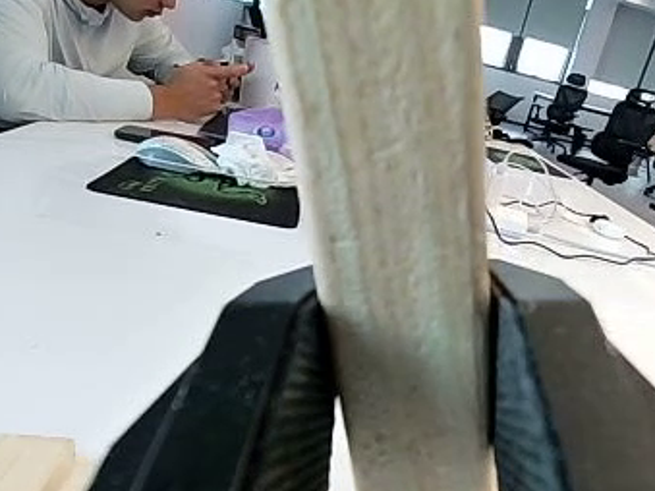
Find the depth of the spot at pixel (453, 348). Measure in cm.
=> About 7.8 cm.
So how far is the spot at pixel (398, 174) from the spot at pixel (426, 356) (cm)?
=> Straight line: 2.6 cm.
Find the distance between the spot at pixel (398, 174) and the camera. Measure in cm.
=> That's 7.3 cm.
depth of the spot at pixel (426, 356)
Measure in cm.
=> The camera is 7.9 cm from the spot at pixel (426, 356).
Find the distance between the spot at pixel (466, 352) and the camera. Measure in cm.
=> The depth is 7.8 cm.
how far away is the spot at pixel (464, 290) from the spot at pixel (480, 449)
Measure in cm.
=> About 2.6 cm, straight-line.
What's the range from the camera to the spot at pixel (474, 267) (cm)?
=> I'd say 7.5 cm.
